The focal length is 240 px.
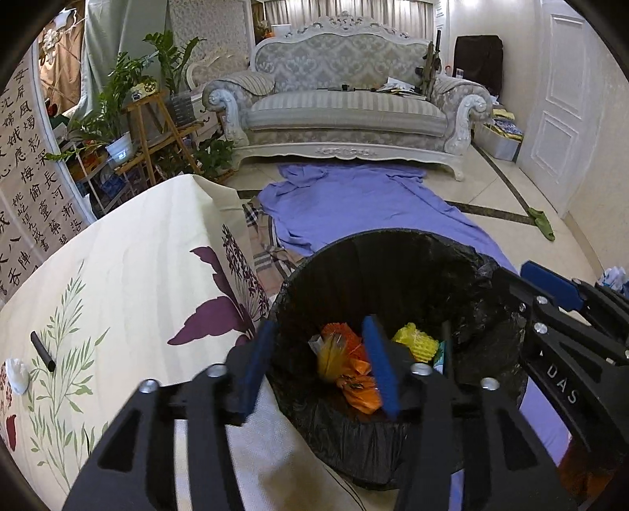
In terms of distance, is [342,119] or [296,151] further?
[296,151]

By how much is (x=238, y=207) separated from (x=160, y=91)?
1083 millimetres

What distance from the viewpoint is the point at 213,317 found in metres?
0.140

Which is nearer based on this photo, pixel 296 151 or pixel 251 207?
pixel 251 207

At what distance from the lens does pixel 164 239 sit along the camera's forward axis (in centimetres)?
19.4

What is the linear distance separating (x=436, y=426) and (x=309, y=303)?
0.222m

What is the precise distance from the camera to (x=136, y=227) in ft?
0.704

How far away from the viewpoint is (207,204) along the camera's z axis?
0.238 meters

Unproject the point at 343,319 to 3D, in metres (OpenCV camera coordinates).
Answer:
(0.034, 0.074, 0.315)

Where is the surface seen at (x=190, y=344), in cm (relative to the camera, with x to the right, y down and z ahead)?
(-7.8, 4.9, 12.7)

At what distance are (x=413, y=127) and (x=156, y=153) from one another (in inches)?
58.35

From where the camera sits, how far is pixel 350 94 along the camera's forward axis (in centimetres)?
117.4

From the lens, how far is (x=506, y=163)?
169.2 cm

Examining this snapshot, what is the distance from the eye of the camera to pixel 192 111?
101.2 cm

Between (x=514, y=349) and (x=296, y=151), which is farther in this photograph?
(x=296, y=151)

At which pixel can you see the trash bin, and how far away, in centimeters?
[393,252], 28.3 centimeters

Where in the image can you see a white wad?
(18, 375)

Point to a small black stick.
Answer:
(43, 351)

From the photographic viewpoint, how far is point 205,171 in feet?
4.135

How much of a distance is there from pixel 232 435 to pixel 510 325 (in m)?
0.276
